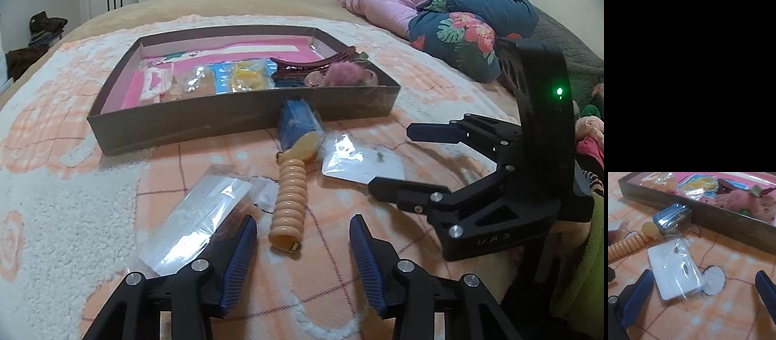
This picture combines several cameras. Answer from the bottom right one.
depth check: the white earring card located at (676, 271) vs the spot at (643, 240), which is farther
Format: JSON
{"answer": "spot at (643, 240)"}
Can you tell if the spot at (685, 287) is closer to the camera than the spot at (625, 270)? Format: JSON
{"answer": true}
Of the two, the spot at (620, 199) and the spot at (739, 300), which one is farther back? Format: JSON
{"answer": "spot at (620, 199)"}
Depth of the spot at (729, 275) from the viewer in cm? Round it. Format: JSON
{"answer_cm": 13}
